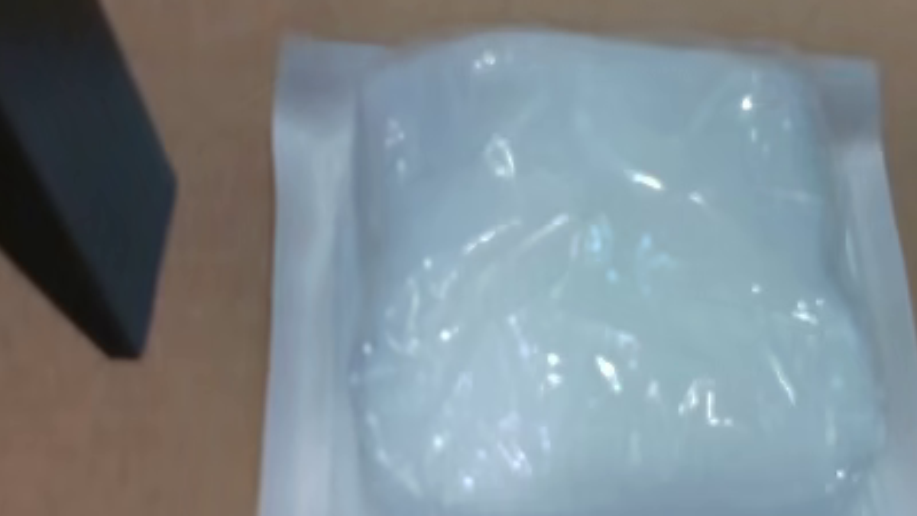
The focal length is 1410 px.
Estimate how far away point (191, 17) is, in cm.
16.9
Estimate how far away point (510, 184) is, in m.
0.131
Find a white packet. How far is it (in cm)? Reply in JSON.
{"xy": [597, 425], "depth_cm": 12.5}
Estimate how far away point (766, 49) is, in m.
0.178
